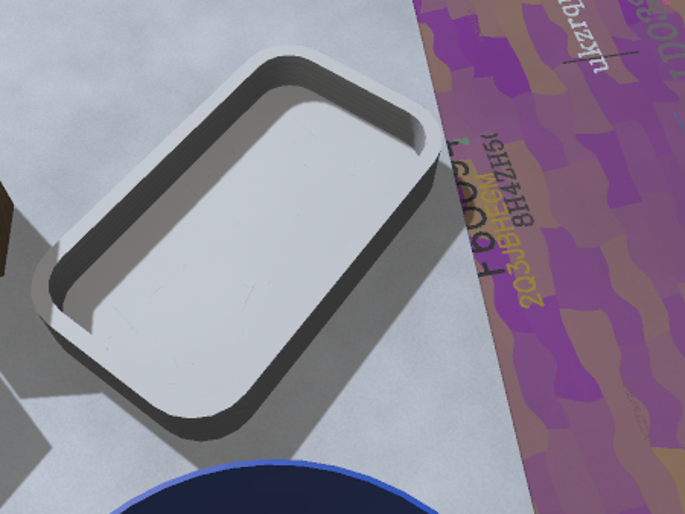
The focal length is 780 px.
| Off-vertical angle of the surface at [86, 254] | 0 degrees |
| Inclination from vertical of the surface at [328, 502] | 3 degrees |
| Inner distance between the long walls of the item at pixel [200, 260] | 68 mm |
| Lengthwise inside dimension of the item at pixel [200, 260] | 125 mm |
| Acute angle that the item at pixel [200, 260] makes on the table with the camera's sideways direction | 55 degrees |
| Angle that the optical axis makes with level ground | 60 degrees |
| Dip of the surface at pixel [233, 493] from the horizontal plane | 87 degrees |
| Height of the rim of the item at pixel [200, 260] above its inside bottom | 16 mm |
